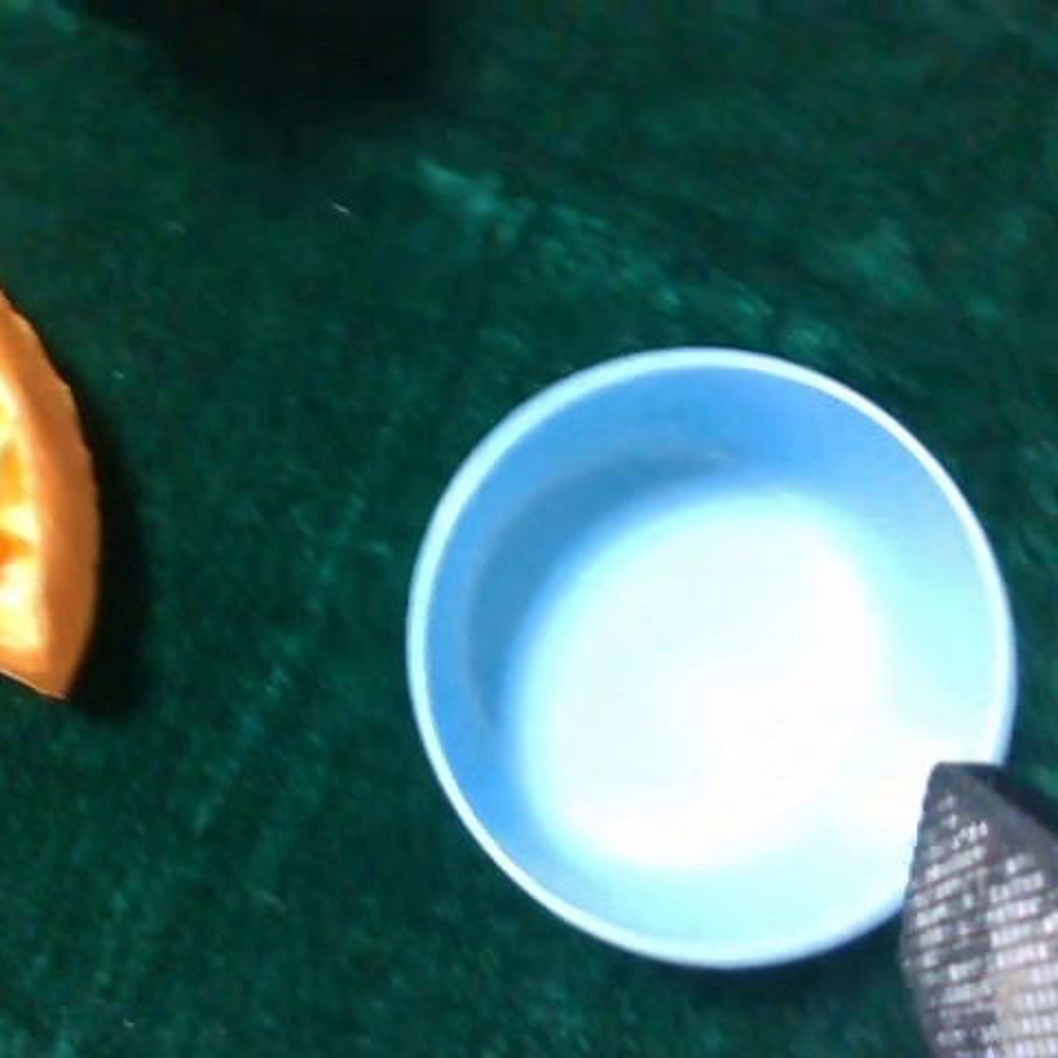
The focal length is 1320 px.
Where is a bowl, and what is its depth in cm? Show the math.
Position in the image: (426, 640)
Edge pixels: (536, 900), (873, 404)
Apparent size = √((873 − 536)² + (900 − 404)²) = 600 px
Real size ≈ 11.4 cm
Depth = focal length × real size ÷ apparent size = 1320 × 11.4 ÷ 600 = 25.1 cm
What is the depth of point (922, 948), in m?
0.13
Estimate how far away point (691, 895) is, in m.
0.28
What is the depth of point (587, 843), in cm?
30.2
